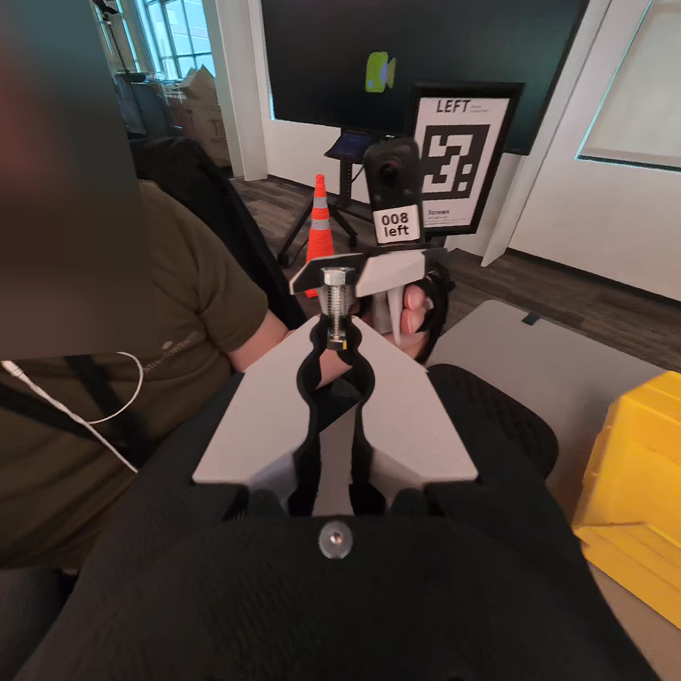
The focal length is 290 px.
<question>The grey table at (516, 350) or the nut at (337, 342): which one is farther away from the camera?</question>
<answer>grey table</answer>
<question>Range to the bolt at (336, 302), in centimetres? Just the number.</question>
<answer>13.5</answer>
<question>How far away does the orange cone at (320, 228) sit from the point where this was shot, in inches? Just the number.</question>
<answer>68.7</answer>
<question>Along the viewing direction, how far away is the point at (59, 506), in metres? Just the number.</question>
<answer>0.264</answer>
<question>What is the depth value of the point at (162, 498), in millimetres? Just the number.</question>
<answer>60</answer>
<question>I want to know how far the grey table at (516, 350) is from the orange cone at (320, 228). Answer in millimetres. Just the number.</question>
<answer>1499</answer>
